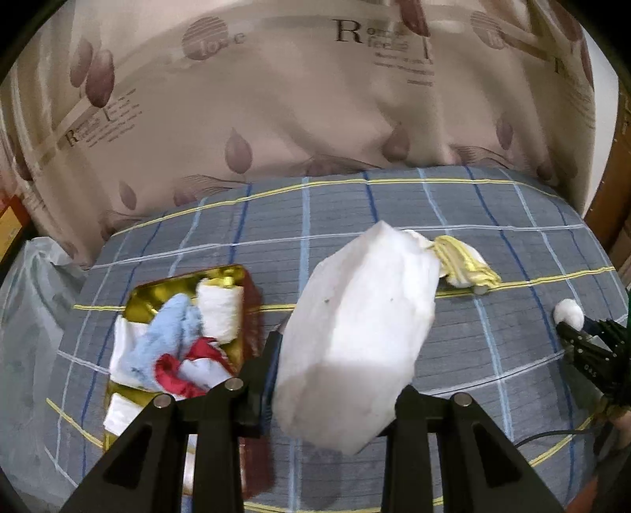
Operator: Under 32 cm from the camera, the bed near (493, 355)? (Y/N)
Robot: Y
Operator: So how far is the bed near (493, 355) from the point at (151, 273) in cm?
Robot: 48.5 cm
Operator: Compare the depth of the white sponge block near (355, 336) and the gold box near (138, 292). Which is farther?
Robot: the gold box
